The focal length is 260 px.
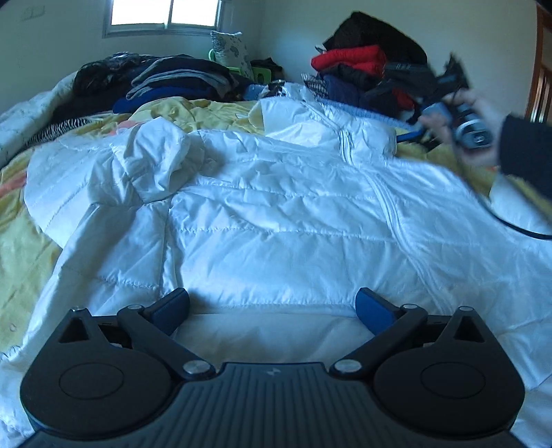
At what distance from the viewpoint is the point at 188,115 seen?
430mm

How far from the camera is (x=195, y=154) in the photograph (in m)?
0.233

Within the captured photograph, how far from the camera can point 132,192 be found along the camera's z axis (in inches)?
6.62

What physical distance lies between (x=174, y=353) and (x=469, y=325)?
10.2 centimetres

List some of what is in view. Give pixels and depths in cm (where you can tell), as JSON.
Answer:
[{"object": "yellow floral bedspread", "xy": [21, 241]}, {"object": "white puffer jacket", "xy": [276, 214], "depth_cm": 20.3}]

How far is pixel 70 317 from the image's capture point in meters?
0.071

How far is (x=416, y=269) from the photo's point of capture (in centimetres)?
17.6

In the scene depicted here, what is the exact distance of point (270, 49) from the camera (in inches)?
87.43

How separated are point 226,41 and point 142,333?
2.182m

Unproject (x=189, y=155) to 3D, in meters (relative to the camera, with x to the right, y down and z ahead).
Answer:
(-0.077, -0.067, 0.223)

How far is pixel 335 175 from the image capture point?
26.9cm

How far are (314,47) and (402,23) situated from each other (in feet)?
2.867

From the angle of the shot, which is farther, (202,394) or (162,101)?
(162,101)

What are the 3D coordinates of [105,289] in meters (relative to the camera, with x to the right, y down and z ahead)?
(-0.096, 0.035, 0.123)

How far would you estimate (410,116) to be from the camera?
1433mm

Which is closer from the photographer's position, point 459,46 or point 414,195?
point 414,195

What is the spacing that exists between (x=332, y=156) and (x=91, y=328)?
302 millimetres

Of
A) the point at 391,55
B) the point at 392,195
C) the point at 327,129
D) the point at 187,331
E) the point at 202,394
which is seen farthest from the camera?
the point at 391,55
